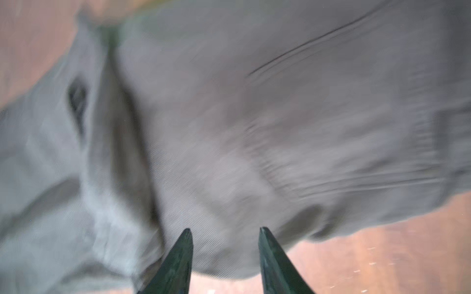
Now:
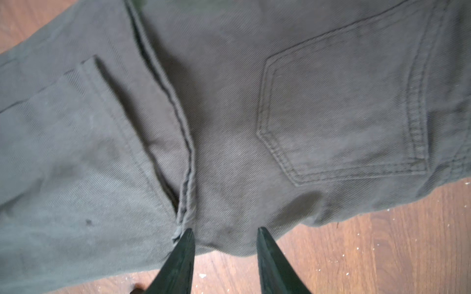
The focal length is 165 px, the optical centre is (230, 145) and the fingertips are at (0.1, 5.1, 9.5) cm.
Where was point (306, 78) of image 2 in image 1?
[291, 90]
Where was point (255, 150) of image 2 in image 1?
[248, 166]
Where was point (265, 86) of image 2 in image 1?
[249, 103]
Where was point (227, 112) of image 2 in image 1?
[213, 132]
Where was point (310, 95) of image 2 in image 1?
[298, 106]
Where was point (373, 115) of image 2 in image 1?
[371, 121]
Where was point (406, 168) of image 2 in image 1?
[415, 176]
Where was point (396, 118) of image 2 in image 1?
[396, 122]
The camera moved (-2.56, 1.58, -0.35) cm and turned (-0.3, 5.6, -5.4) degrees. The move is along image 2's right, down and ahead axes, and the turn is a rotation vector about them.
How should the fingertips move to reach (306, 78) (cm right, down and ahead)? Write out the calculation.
In image 1: (291, 90)
Lens distortion: small
Without the rotation = (291, 90) rotated by (0.3, -5.6, 5.4) degrees = (278, 96)
Parallax in x = 278 - 306 = -28 px
Pixels from centre = 278 - 230 = 48 px
Depth = (focal length * move right - pixels from centre * move ahead) / parallax = (165 * (-2.56) - 48 * (-0.35)) / (-28) = (-422.4 - (-16.8)) / (-28) = -405.6 / (-28) = 14.5 cm
Right of the camera: about 6.6 cm
Down from the camera: about -5.5 cm
From the fingertips = (right, down, depth) - fingertips = (6.6, -5.5, 14.5) - (0.1, 5.1, 9.5) = (6.5, -10.6, 5.0) cm
Between the fingers? no
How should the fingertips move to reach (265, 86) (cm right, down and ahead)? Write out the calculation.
In image 1: (249, 103)
Lens distortion: small
Without the rotation = (249, 103) rotated by (0.3, -5.6, 5.4) degrees = (237, 104)
Parallax in x = 237 - 265 = -28 px
Pixels from centre = 237 - 230 = 7 px
Depth = (focal length * move right - pixels from centre * move ahead) / parallax = (165 * (-2.56) - 7 * (-0.35)) / (-28) = (-422.4 - (-2.45)) / (-28) = -419.95 / (-28) = 15.0 cm
Right of the camera: about 3.2 cm
Down from the camera: about -5.0 cm
From the fingertips = (right, down, depth) - fingertips = (3.2, -5.0, 15.0) - (0.1, 5.1, 9.5) = (3.1, -10.1, 5.5) cm
Between the fingers? no
